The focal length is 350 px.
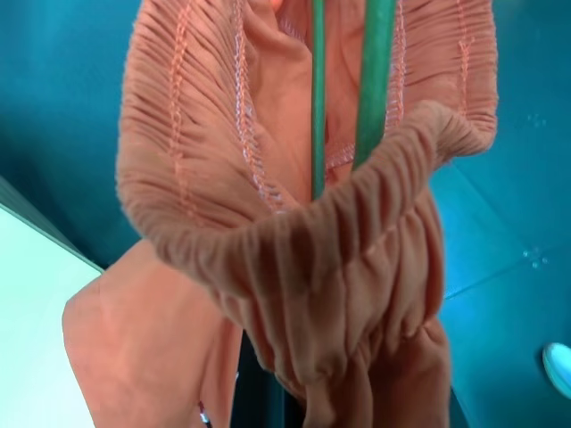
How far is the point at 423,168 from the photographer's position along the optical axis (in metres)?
0.083

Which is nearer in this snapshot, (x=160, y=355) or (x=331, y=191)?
(x=331, y=191)

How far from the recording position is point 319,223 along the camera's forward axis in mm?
76

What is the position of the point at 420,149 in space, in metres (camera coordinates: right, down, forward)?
(0.033, -0.015, 0.083)

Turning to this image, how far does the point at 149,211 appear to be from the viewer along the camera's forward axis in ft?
0.286

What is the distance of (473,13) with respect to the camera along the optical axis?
0.108 metres

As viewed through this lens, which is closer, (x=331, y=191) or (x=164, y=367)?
(x=331, y=191)

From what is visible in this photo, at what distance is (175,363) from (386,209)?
0.374ft

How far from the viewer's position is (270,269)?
0.086 meters

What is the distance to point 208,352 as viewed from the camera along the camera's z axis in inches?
5.61

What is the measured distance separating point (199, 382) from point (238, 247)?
9.5 cm

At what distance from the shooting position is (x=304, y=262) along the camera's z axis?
8.7 centimetres

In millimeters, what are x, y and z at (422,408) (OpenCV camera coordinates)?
(31, 43, 77)

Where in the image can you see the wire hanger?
(373, 80)

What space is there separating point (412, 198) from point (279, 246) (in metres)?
0.034

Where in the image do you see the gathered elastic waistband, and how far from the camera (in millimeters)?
(294,241), 81 millimeters

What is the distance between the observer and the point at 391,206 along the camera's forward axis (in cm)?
8.5
